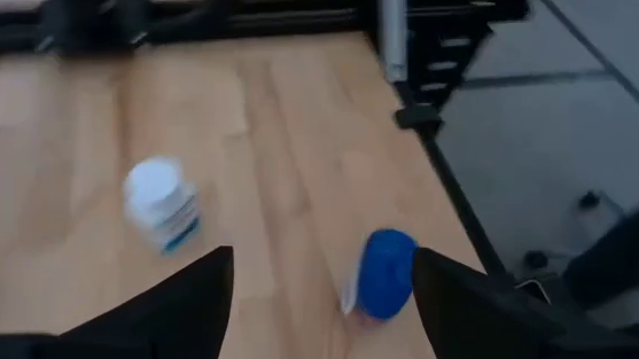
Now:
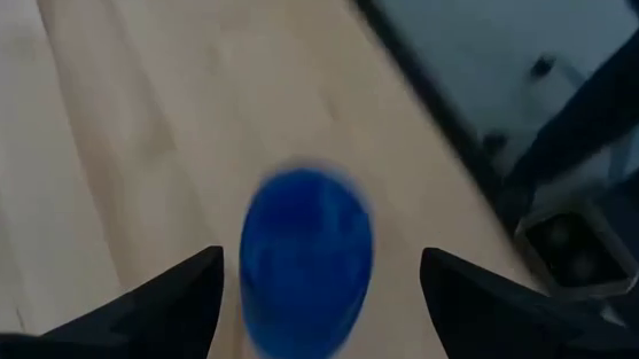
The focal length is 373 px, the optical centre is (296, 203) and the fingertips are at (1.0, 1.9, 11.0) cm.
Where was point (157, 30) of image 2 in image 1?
[309, 143]
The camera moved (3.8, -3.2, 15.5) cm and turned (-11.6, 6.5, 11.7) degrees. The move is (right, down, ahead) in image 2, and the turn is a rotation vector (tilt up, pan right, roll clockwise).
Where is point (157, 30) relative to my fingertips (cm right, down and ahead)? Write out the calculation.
In image 1: (309, 143)
Lens distortion: small
With the camera's turn undone = (309, 143) rotated by (11.6, -6.5, -11.7) degrees = (245, 65)
Parallax in x = 245 - 157 = 88 px
Pixels from centre = 245 - 296 = -51 px
Depth = (focal length · move right - pixels from centre · move ahead) / parallax = (373 · 3.8 - (-51) · 15.5) / 88 = (1417.4 - (-790.5)) / 88 = 2207.9 / 88 = 25.1 cm
Right of the camera ≈ -9.4 cm
Down from the camera ≈ -11.8 cm
Offset = (right, down, depth) - fingertips = (-9.4, -11.8, 25.1) - (1.0, 1.9, 11.0) = (-10.4, -13.7, 14.1) cm
Between the fingers? no
